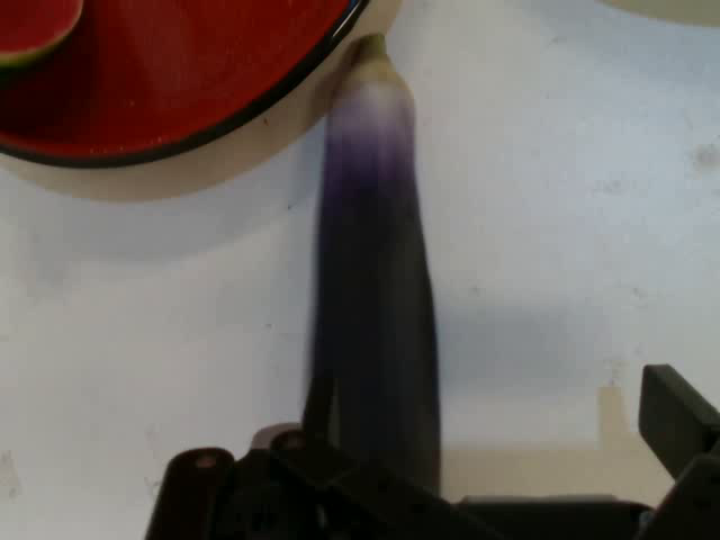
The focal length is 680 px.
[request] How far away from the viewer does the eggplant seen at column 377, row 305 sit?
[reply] approx. 24.7 centimeters
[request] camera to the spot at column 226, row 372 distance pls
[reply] approx. 27.5 centimeters
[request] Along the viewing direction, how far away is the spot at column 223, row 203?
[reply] approx. 27.9 centimeters
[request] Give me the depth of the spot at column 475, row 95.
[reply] approx. 25.6 centimeters
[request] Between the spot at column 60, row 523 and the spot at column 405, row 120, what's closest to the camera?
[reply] the spot at column 405, row 120
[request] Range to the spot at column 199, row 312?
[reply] approx. 27.9 centimeters
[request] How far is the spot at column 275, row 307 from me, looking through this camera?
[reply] approx. 27.1 centimeters
